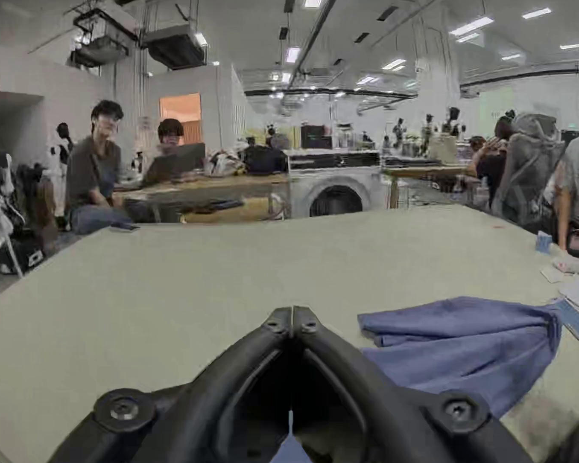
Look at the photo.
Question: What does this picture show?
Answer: It shows a gripper's view across a wide, pale tabletop with a blue cloth on it, in a busy indoor workspace with people in the background.

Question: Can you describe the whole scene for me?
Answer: A gripper with its fingers together points over a large pale table, where a piece of blue fabric lies to the right. Beyond the table, two people are on the left, one of them behind an open laptop, and a front-loading washing machine stands near the middle. More people and cluttered desks fill the room under bright ceiling lights.

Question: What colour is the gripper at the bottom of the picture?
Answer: The gripper is black.

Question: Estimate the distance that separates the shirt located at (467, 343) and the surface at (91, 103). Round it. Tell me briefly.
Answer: The distance of the shirt located at (467, 343) from the surface at (91, 103) is about 6.49 metres.

